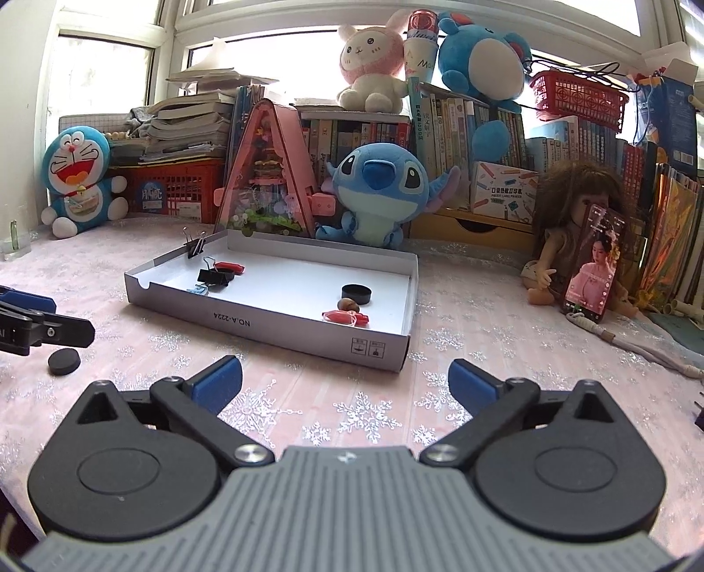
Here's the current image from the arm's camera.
**Question:** Which of the shallow white box tray @ (x=282, y=324) and the binder clip @ (x=193, y=248) is at the greater distance from the camera?
1) the shallow white box tray
2) the binder clip
**Answer:** 2

**Question:** Find the distance between the phone @ (x=591, y=265) and the camera.
1) 37.8 cm
2) 64.3 cm
**Answer:** 1

**Question:** Which is further into the scene, the spot at pixel (x=594, y=249) or the spot at pixel (x=127, y=198)?
1) the spot at pixel (x=594, y=249)
2) the spot at pixel (x=127, y=198)
**Answer:** 2

**Question:** What depth would a depth sensor at the camera report for the black cap @ (x=357, y=294)?
1) 36.9 cm
2) 88.7 cm
3) 57.2 cm
**Answer:** 1

